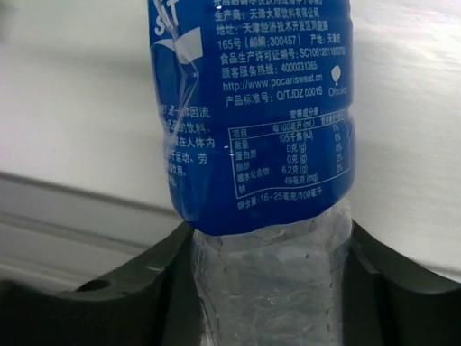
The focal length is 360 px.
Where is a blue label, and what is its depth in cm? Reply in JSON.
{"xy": [250, 23], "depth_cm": 8.1}
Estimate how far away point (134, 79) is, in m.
0.158
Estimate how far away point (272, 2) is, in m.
0.082
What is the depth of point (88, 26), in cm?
15.5
